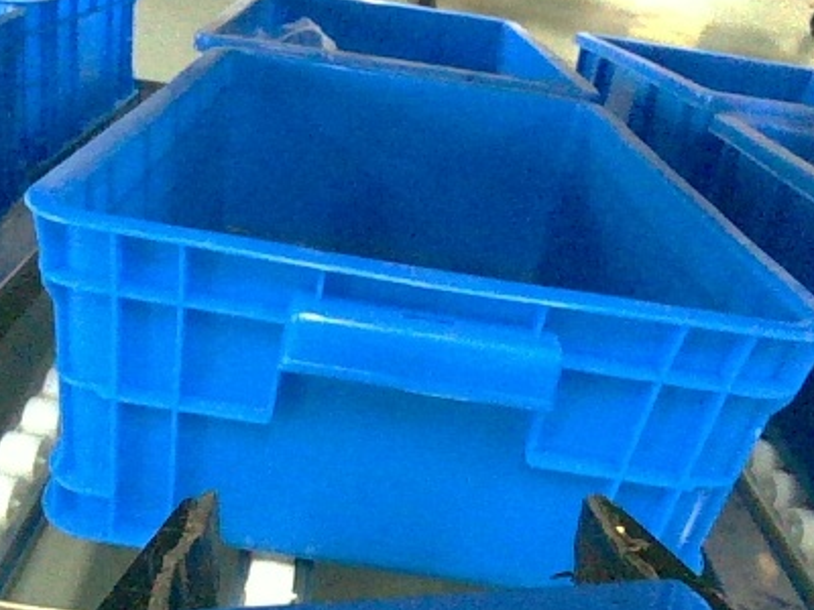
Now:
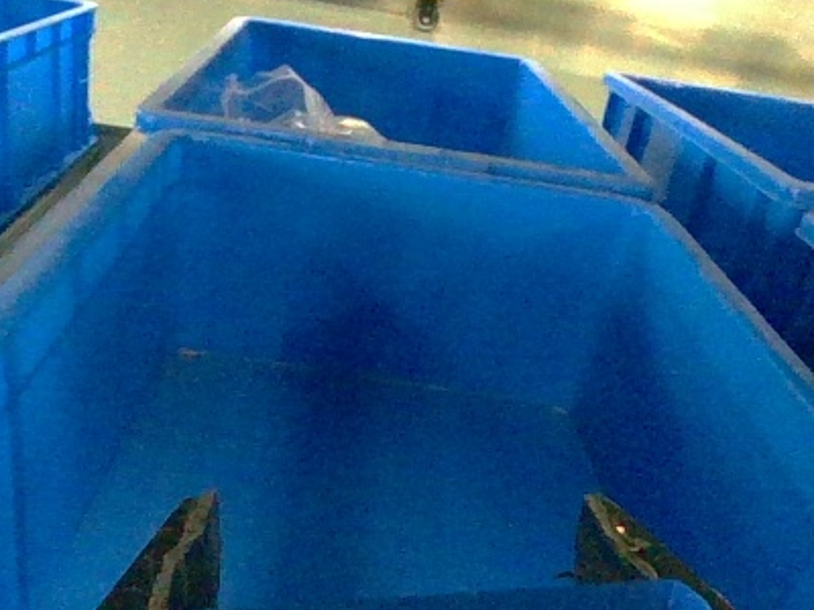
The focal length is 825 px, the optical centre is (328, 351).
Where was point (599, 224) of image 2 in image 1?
[553, 119]
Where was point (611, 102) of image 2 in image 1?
[581, 56]
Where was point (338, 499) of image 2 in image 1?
hidden
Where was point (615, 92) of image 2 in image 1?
[584, 48]
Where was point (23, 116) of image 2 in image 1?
[86, 60]
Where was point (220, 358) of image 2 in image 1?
[258, 233]
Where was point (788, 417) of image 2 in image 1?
[664, 204]
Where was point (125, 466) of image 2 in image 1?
hidden
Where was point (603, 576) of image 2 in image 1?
on the gripper
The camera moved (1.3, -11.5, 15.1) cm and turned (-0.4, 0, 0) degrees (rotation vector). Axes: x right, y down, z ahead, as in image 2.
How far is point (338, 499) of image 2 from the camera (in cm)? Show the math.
Same point in image 1: hidden, so can't triangulate
Estimated depth ~ 47.1 cm
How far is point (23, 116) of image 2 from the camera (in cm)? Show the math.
Same point in image 1: (86, 60)
Lens distortion: small
Corrected for the turn = (86, 60) rotated by (0.4, 0, 0) degrees = (85, 54)
Disparity in x = 85 - 23 = 62 px
Pixels from centre = 85 - 328 = -243 px
Depth = (focal length * move right - pixels from centre * move ahead) / disparity = (825 * 1.3 - (-243) * 15.1) / 62 = (1072.5 - (-3669.3)) / 62 = 4741.8 / 62 = 76.5 cm
